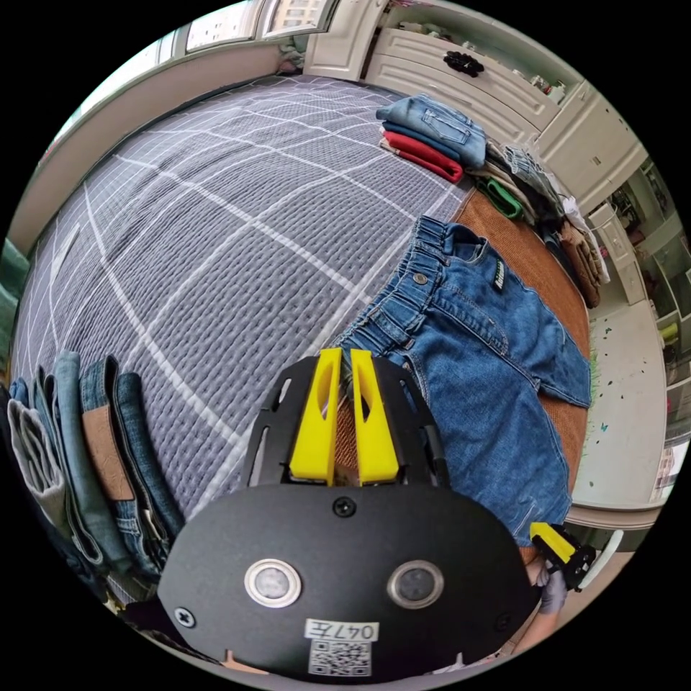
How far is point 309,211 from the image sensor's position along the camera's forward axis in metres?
0.255

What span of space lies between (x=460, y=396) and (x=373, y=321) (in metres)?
0.137

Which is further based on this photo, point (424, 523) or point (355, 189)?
point (355, 189)

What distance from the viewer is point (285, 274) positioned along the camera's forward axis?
0.718ft

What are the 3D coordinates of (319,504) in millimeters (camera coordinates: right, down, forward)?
(-7, 43, 47)

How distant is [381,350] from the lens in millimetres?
210

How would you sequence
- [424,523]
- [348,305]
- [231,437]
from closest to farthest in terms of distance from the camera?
[424,523] < [231,437] < [348,305]

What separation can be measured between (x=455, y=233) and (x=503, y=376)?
0.228 metres

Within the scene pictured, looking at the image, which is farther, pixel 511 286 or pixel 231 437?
pixel 511 286

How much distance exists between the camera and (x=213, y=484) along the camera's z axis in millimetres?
147

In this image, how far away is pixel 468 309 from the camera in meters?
0.235

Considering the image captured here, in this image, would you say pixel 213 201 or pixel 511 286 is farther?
pixel 511 286

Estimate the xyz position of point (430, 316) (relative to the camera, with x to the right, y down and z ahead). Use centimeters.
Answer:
(10.2, -4.2, 23.2)

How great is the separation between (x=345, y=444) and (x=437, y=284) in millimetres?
223

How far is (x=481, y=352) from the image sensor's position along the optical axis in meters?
0.240

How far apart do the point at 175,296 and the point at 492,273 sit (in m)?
0.466

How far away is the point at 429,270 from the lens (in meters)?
0.244

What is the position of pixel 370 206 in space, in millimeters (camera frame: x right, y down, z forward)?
(39, -238, 284)

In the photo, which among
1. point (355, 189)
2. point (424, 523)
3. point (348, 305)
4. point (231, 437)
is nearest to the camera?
point (424, 523)

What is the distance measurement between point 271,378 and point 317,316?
8.2cm

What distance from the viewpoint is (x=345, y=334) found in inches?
8.38

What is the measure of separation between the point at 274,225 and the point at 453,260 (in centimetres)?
26.1

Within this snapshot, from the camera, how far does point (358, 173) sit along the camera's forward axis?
1.024ft
